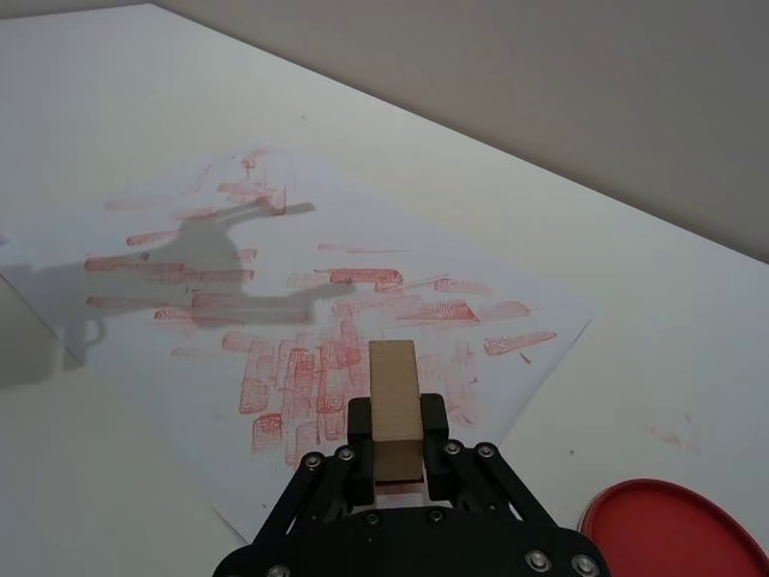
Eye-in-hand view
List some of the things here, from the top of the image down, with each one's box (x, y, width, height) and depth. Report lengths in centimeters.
- white paper sheet: [0, 148, 590, 391], 24.9 cm
- red round ink pad: [580, 478, 189, 99], 16.7 cm

